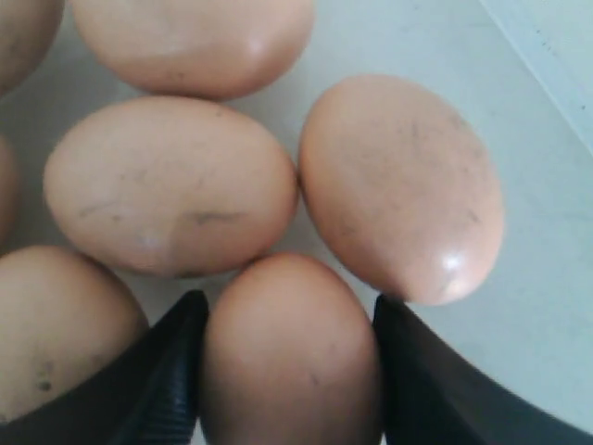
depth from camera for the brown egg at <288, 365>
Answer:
The depth is 8.6 cm.
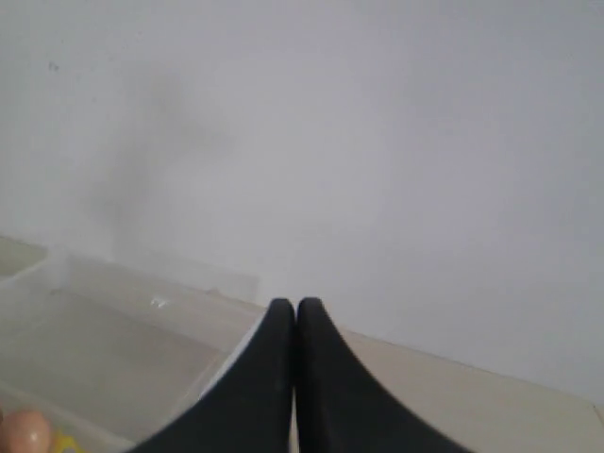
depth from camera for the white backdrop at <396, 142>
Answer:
The depth is 58.9 cm.
